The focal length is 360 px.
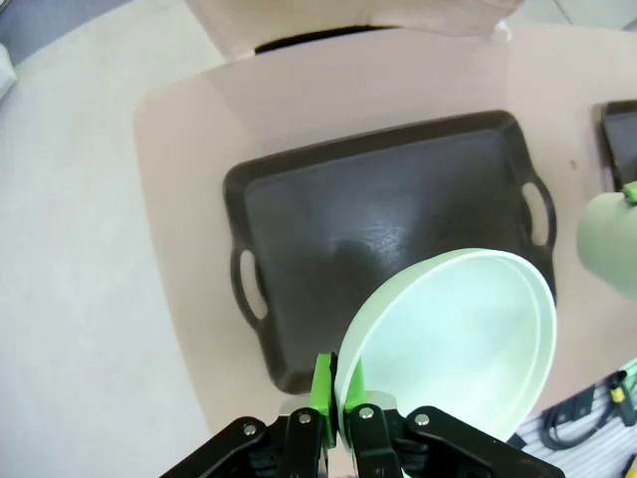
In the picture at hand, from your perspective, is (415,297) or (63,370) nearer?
(415,297)

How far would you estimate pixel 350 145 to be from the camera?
17.69 inches

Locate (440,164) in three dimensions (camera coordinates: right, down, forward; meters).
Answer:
(0.175, -0.112, 0.464)

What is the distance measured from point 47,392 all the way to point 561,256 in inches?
71.11

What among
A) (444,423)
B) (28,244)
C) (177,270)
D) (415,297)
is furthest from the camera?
(28,244)

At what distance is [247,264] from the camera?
1.455 ft

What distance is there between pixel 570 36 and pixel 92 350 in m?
1.738

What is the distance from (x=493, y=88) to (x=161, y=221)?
51.9cm

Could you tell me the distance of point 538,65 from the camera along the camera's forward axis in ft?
1.585

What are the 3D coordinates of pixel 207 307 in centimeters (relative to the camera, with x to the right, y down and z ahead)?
(-13.3, 7.7, 44.1)

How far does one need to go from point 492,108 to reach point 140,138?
50.6 cm

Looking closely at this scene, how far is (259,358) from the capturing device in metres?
0.447

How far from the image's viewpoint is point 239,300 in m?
0.444

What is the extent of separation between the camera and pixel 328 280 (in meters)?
0.451

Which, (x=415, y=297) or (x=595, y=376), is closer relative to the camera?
(x=415, y=297)

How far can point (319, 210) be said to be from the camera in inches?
17.73

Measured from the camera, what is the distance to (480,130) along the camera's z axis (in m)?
0.468

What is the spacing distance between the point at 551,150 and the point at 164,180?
0.588 m

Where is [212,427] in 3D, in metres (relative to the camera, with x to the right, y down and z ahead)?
(-0.139, 0.251, 0.445)

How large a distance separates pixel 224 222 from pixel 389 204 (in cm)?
21.2

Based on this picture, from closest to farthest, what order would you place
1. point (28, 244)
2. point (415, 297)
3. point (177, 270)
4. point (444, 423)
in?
point (444, 423) → point (415, 297) → point (177, 270) → point (28, 244)

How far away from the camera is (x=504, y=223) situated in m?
0.471

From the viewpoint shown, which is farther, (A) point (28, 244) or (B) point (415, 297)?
(A) point (28, 244)
